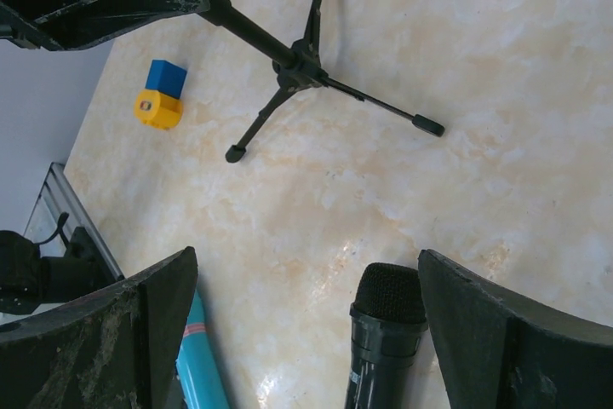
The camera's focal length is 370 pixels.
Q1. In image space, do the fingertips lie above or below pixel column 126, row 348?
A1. The fingertips appear above pixel column 126, row 348 in the 2D image.

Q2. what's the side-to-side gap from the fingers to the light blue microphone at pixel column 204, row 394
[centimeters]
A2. It comes to 9.6 centimeters left.

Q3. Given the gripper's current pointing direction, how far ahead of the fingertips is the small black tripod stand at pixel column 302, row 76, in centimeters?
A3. About 18.9 centimeters.

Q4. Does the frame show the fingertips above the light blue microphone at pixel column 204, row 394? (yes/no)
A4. Yes.

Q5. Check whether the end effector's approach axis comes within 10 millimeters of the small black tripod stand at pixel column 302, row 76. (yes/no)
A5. no

